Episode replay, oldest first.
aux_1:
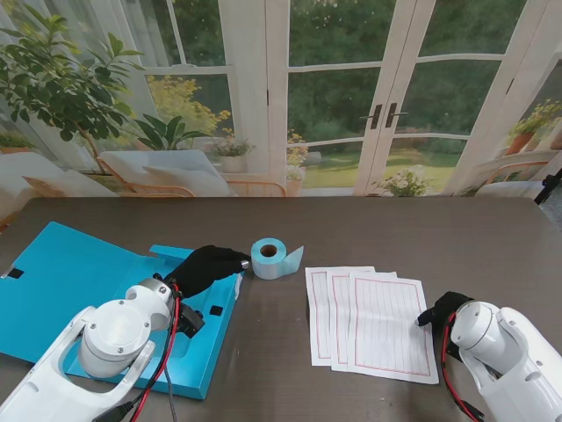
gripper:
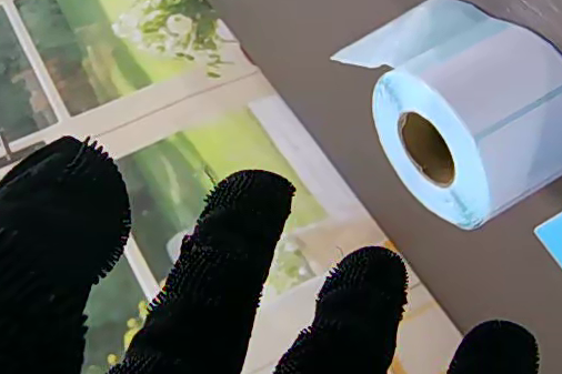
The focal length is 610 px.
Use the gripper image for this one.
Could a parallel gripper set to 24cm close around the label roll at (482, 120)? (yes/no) yes
